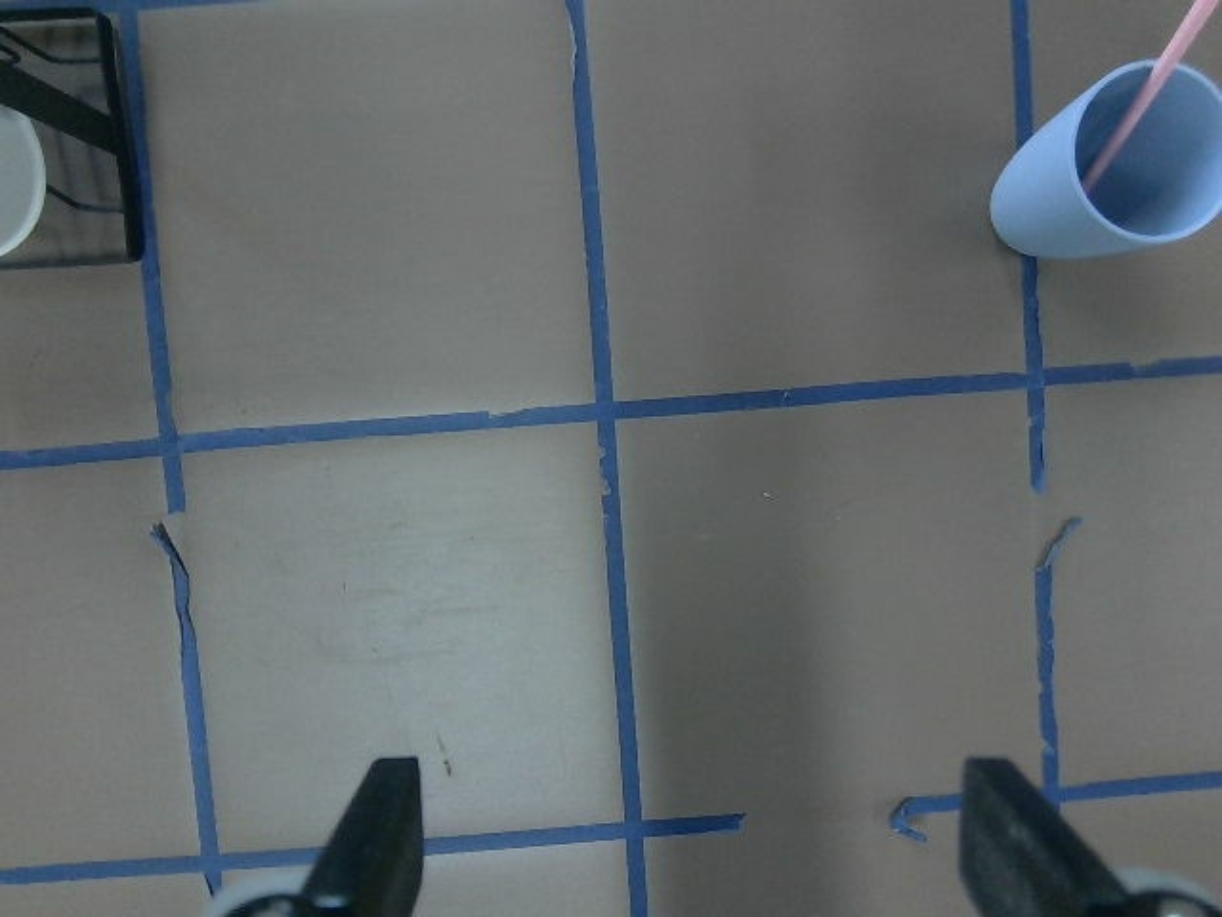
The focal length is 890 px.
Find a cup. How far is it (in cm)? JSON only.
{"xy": [1108, 174], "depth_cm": 46.4}
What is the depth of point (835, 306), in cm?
49.0
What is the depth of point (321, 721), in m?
0.50
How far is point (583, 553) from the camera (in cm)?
49.6
